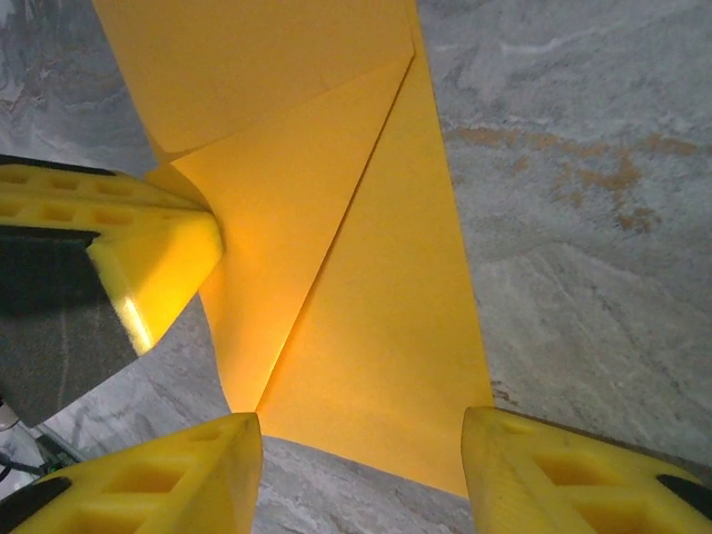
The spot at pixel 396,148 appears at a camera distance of 9 centimetres.
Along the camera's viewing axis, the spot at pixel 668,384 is 7 centimetres out.
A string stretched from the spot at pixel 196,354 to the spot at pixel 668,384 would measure 16 centimetres.
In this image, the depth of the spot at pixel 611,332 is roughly 7 centimetres.
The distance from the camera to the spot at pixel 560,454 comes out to 7 centimetres.
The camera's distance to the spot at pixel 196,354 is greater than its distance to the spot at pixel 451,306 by 8 centimetres.
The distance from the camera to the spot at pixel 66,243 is 9 centimetres.
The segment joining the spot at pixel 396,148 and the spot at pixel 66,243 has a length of 7 centimetres.
